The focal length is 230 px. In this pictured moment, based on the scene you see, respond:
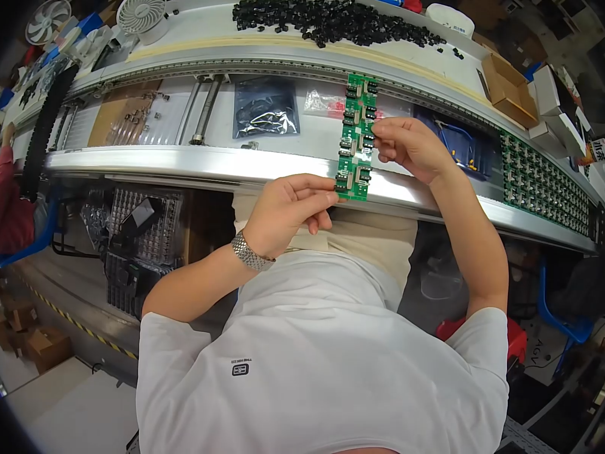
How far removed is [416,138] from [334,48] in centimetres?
24.6

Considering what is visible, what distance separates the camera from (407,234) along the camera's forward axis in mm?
536

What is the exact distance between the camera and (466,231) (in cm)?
28.0

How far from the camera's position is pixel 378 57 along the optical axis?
1.097 feet

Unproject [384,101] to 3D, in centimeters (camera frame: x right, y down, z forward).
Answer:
(17.5, -27.5, 43.3)

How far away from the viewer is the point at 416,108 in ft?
1.39

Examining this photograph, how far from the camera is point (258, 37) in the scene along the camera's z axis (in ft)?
1.07

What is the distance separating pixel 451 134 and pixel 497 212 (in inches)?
8.14

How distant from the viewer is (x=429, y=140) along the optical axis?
0.838ft

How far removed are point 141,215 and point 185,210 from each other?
14.7 cm

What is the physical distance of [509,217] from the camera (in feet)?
1.12

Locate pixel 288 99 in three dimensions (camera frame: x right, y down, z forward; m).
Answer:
(-0.032, -0.263, 0.433)

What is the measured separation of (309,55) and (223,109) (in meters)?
0.21

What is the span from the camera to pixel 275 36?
32.7 cm

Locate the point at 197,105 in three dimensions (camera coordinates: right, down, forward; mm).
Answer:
(-238, -266, 427)

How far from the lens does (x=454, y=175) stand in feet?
0.86
